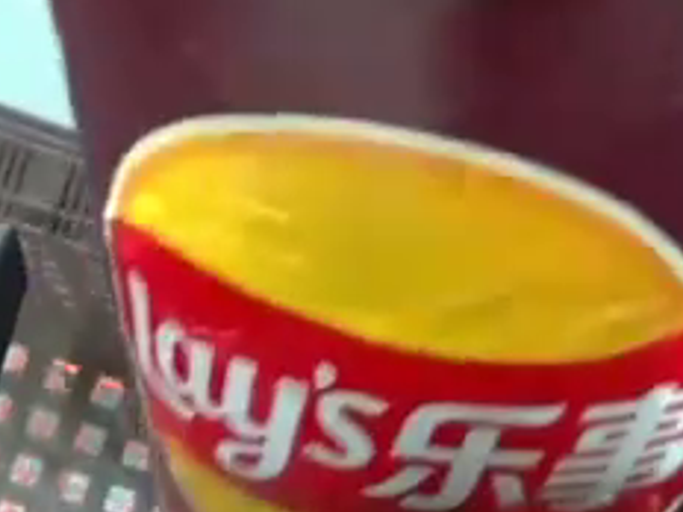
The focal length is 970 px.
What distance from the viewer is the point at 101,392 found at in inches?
8.60

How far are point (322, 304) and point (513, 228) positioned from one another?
0.01 metres

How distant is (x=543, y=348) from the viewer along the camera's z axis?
6.2 centimetres

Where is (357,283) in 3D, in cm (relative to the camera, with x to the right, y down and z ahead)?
(0.1, 0.2, 6.1)

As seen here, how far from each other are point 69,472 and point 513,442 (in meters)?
0.17

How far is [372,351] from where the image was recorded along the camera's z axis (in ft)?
0.21

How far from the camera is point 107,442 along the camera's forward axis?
0.22 meters

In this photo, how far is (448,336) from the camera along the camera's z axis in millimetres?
61

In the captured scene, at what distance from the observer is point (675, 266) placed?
0.06 metres

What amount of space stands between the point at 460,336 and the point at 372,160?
0.043 feet

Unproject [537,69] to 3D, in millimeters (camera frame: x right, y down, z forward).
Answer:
(10, -10, 53)

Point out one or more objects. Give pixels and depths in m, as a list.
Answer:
- chips can (472,366): 0.062 m

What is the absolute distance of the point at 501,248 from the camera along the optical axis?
0.06m

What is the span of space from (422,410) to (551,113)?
22mm

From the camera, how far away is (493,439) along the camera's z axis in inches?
2.58
